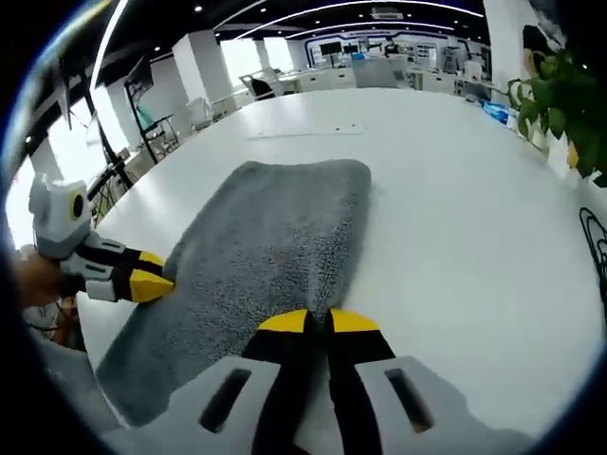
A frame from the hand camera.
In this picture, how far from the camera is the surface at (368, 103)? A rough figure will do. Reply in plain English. In this image, the depth of the surface at (368, 103) is roughly 20 inches.
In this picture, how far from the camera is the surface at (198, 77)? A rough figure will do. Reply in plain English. In this image, the depth of the surface at (198, 77) is roughly 108 inches.
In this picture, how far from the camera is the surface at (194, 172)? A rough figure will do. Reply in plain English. In this image, the depth of the surface at (194, 172) is roughly 15 inches.
